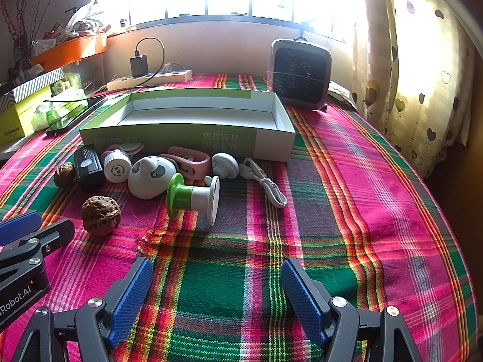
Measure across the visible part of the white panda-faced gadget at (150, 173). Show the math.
True span ≈ 4.0 cm
Edge pixels: (138, 198), (160, 156)
Span in the image = √((160 − 138)² + (198 − 156)²) = 47 px
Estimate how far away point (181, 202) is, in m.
0.131
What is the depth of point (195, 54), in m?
0.536
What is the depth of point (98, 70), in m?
0.528
